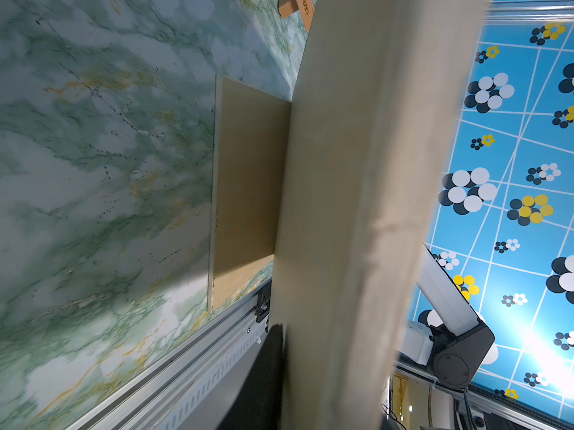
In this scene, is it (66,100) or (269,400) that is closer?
(269,400)

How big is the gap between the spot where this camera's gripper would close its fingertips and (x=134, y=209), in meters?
0.201

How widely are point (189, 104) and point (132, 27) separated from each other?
73mm

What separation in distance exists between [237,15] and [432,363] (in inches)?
23.67

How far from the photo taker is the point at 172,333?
313 mm

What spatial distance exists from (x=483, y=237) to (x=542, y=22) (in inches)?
21.98

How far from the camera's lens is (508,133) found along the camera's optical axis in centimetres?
62.5

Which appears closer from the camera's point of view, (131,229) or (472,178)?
(131,229)

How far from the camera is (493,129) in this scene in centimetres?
64.0

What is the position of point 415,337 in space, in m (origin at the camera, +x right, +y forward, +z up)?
(0.245, 0.450, -0.214)

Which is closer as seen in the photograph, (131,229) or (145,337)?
(131,229)

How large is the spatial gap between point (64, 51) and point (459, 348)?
604mm

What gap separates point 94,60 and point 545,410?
3.707 ft

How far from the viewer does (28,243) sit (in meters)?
0.169

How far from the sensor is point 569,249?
1.911 ft

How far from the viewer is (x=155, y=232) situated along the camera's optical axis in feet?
0.834

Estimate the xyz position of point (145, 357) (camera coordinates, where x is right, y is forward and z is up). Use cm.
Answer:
(-15.5, 28.5, -14.7)

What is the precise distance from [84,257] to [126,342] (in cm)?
10.4

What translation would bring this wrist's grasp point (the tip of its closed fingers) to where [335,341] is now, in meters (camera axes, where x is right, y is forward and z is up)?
(0.004, -0.049, 0.022)

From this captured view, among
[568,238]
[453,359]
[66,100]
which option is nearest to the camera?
[66,100]

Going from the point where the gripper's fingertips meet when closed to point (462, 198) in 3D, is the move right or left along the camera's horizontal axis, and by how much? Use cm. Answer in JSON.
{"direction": "right", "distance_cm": 51.7}

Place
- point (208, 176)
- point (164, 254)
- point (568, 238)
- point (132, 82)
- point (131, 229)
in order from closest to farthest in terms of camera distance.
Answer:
point (132, 82)
point (131, 229)
point (164, 254)
point (208, 176)
point (568, 238)

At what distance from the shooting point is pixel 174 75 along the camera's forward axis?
0.230 meters

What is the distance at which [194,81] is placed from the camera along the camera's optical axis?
9.91 inches

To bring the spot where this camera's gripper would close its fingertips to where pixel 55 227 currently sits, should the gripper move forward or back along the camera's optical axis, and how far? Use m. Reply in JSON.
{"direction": "forward", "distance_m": 0.083}

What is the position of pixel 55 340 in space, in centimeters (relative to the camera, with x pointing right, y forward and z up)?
(-17.5, 19.9, -8.8)

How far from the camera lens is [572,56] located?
1.818 ft
